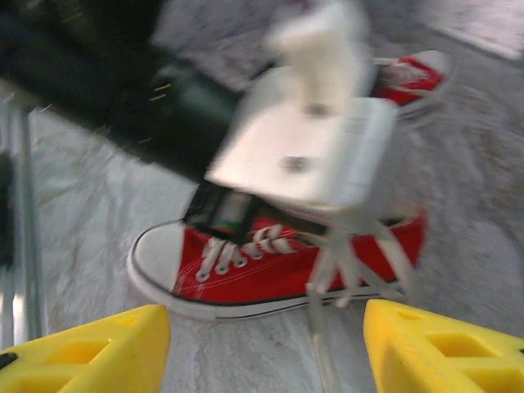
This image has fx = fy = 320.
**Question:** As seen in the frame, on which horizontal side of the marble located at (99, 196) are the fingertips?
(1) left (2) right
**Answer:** (2)

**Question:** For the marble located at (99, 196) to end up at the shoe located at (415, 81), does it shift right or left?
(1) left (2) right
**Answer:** (2)

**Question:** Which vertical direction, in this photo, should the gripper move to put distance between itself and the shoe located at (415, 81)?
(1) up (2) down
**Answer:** (2)

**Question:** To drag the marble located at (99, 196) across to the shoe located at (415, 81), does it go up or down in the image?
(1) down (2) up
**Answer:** (2)

